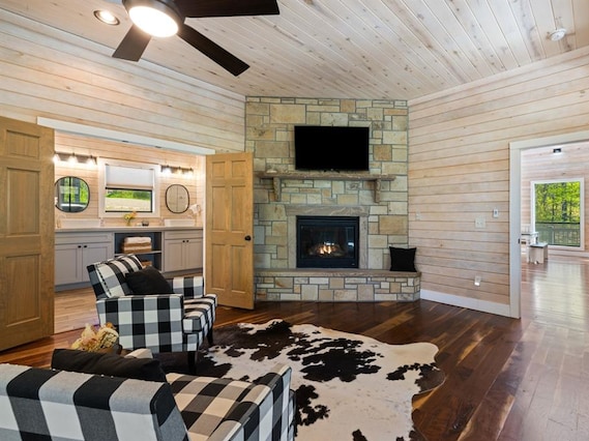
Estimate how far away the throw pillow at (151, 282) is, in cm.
257.0
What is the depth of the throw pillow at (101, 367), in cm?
93.7
